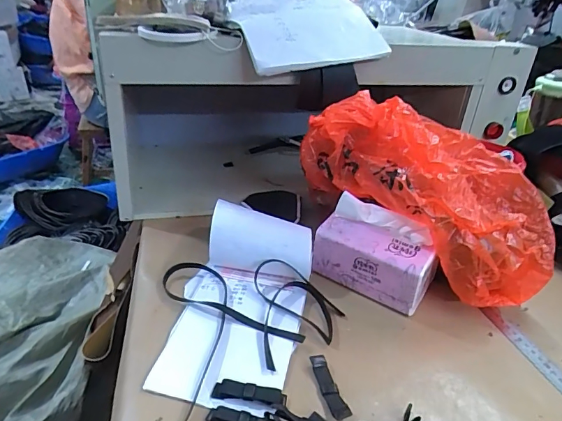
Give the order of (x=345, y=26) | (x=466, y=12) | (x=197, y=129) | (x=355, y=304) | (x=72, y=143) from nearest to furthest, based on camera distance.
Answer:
(x=355, y=304) → (x=345, y=26) → (x=197, y=129) → (x=466, y=12) → (x=72, y=143)

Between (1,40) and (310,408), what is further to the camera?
(1,40)

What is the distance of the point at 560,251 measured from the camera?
0.628 meters

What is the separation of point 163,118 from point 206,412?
0.627 metres

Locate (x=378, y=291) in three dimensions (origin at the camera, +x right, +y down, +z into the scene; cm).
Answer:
(12.0, 9.9, 52.2)

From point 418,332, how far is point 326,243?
0.150m

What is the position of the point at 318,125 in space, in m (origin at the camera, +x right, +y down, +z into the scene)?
(0.045, -0.104, 0.520)

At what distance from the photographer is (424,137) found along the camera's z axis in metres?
0.486

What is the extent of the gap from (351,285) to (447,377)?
15.5cm

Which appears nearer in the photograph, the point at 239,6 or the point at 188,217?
the point at 239,6

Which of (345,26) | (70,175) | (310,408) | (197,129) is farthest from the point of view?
(70,175)

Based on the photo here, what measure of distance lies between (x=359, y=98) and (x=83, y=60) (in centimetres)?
110.6

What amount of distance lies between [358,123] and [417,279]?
193mm

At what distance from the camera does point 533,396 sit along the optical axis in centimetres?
42.9

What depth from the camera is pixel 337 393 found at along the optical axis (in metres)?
0.413

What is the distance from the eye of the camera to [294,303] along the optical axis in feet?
1.701

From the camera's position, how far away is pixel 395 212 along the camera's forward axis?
505mm

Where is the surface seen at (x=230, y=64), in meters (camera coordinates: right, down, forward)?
(-0.068, -0.196, 0.566)

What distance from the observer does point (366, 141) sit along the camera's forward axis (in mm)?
515

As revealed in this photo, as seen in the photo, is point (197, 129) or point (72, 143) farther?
point (72, 143)

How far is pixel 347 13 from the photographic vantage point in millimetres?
575

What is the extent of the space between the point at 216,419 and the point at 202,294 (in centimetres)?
16.8

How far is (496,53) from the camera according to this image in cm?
64.0
